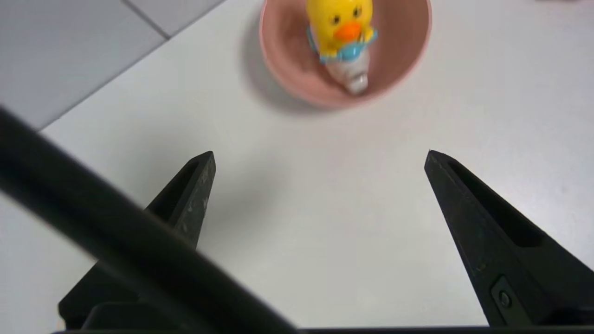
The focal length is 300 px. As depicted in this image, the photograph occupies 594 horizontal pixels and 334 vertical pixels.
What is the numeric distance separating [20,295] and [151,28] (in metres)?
0.373

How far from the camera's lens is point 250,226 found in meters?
0.336

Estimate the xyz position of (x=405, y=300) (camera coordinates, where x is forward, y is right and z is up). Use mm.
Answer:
(302, 111, -133)

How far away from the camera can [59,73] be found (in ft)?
1.096

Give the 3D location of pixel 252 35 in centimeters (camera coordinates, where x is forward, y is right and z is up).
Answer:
(35.6, -5.2, 16.0)

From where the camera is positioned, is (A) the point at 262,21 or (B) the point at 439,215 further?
(B) the point at 439,215

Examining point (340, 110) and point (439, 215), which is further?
point (340, 110)

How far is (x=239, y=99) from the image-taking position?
0.352m

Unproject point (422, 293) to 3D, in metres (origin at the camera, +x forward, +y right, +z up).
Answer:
(0.300, 0.127, -0.125)

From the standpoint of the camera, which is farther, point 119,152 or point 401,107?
point 119,152

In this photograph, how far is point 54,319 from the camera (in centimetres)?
36.6

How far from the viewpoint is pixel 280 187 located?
33.4 cm

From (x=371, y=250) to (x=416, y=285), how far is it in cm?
5.5

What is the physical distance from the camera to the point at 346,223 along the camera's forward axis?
319 millimetres

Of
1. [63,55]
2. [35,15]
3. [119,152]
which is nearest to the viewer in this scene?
[35,15]

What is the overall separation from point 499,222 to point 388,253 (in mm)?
240

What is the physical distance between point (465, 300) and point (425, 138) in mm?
167

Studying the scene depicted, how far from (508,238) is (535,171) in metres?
0.281

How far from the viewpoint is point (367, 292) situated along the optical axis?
30.9 centimetres

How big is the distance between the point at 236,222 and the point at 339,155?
0.138 meters

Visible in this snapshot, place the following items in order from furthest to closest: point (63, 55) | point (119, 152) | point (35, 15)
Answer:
point (119, 152), point (63, 55), point (35, 15)

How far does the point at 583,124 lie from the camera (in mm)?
289

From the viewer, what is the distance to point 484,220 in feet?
0.279
